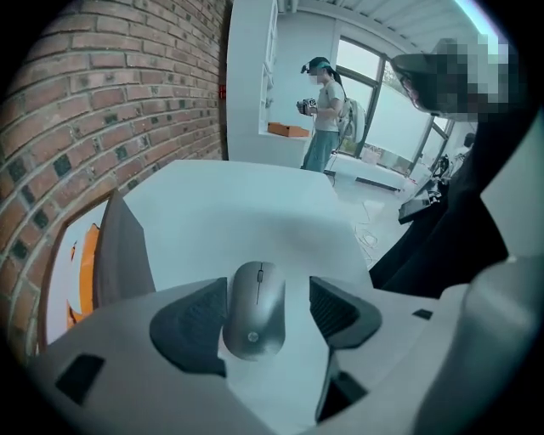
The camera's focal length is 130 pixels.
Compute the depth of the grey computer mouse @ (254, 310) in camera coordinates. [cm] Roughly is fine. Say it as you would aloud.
Eleven centimetres

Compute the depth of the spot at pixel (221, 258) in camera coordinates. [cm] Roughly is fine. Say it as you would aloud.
Seventeen centimetres

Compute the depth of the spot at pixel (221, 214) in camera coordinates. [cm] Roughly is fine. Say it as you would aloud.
Twenty-four centimetres

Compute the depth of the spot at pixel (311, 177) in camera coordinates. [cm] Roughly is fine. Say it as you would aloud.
Thirty-nine centimetres

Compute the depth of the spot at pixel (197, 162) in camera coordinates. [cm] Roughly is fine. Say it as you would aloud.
Forty-two centimetres

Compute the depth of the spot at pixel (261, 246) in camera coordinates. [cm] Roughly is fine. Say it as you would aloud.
Nineteen centimetres

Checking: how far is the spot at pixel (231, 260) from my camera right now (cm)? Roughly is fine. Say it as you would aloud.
Seventeen centimetres

